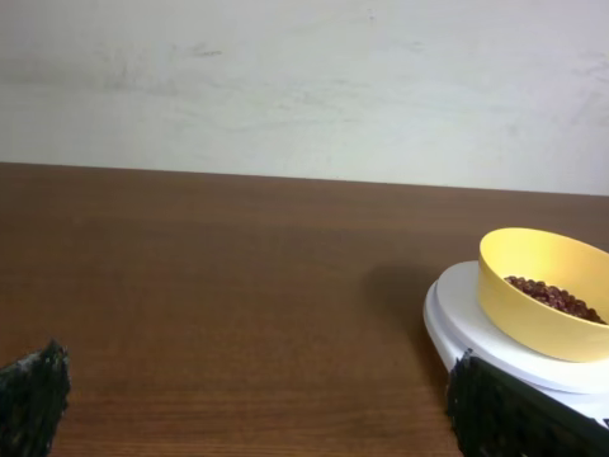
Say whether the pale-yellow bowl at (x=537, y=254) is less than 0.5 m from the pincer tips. Yes
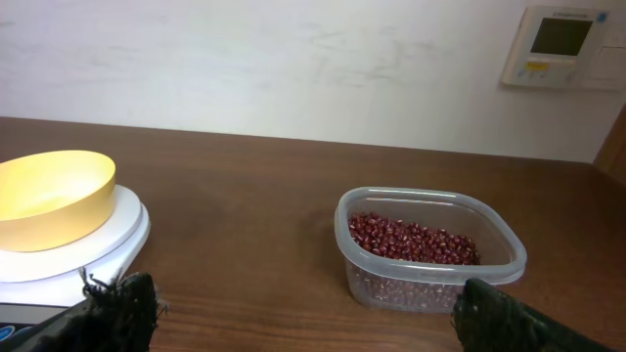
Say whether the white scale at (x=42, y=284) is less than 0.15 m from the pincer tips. No
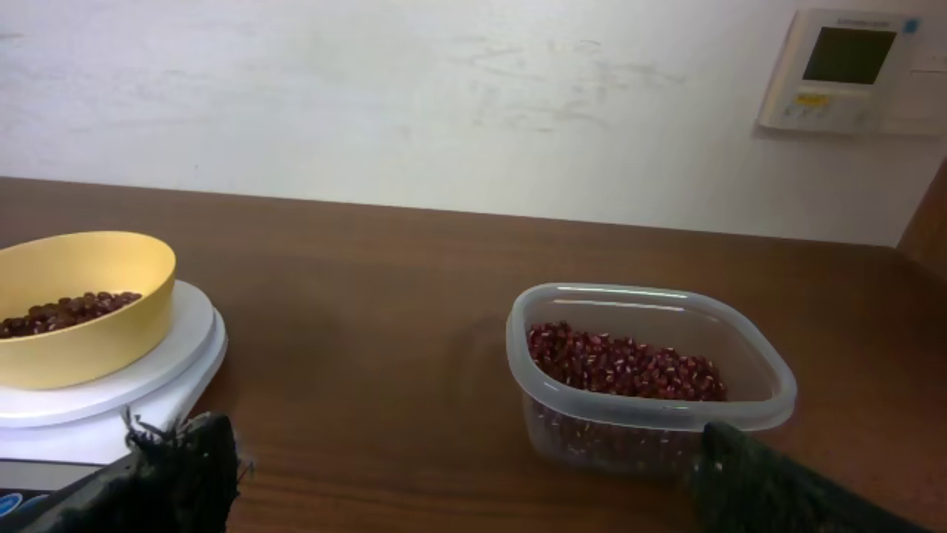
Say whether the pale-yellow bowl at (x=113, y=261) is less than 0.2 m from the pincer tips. No
